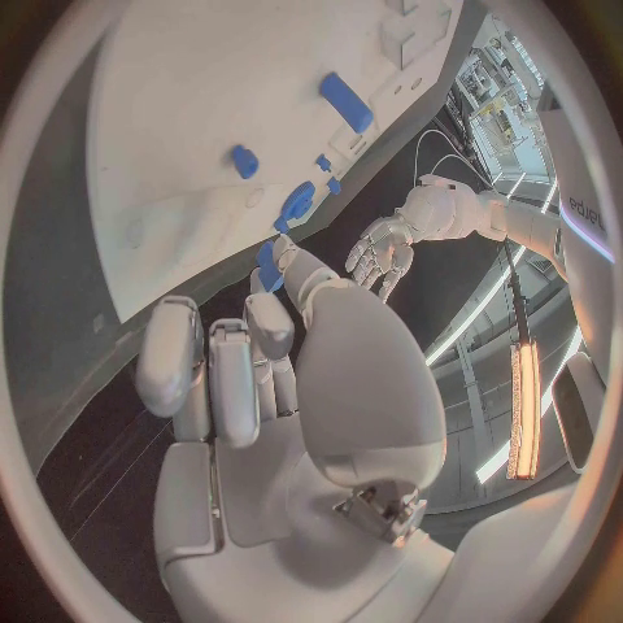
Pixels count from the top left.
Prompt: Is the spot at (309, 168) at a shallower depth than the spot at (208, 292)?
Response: yes

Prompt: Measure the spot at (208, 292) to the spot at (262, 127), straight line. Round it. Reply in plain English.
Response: It comes to 0.25 m.

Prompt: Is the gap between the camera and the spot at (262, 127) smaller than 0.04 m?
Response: no

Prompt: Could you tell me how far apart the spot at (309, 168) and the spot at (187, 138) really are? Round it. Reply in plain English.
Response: Just about 0.18 m.

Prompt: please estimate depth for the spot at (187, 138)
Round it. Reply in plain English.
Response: Close to 0.05 m.

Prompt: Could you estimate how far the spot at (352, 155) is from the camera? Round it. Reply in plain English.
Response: Somewhere near 0.23 m.

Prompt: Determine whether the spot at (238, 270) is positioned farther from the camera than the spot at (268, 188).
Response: yes

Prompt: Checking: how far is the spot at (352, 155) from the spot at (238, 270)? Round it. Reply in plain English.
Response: Estimated: 0.26 m.

